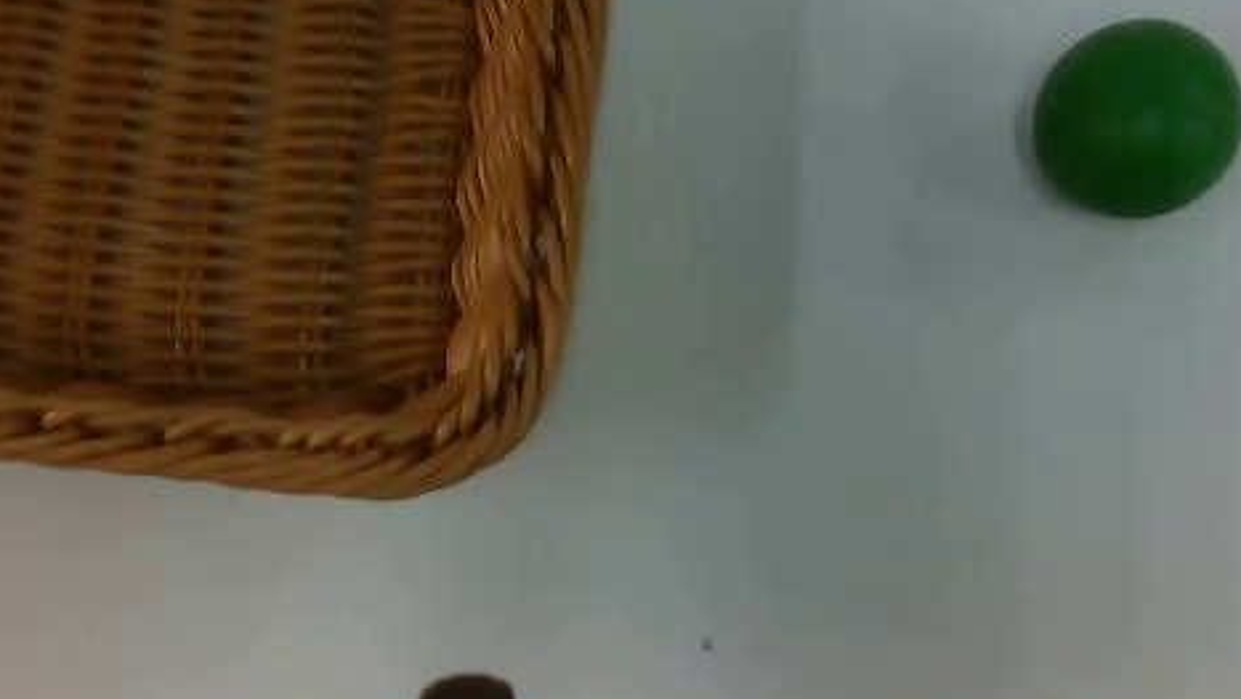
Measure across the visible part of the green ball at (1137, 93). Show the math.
Actual size ≈ 4.3 cm
Endpoints: (1137, 19), (1137, 219)
Apparent size = 219 - 19 = 200 px
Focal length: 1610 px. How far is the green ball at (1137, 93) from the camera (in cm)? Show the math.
Distance from the camera = focal length · actual size / apparent size = 1610 · 4.3 / 200 = 34.6 cm
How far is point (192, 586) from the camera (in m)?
0.360
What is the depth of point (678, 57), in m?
0.395
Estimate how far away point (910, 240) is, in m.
0.377
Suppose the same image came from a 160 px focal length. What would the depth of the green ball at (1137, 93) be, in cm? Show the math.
Distance from the camera = focal length · actual size / apparent size = 160 · 4.3 / 200 = 3.4 cm
